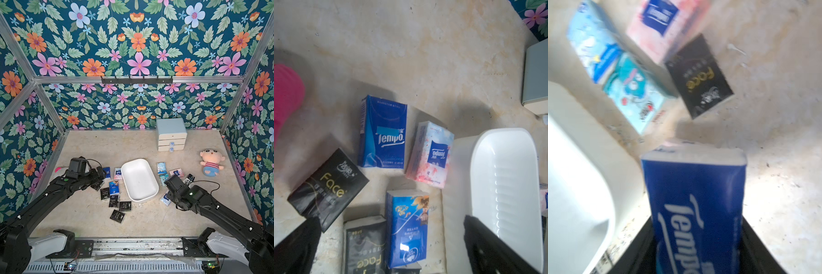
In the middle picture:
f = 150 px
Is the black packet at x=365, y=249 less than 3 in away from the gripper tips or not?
No
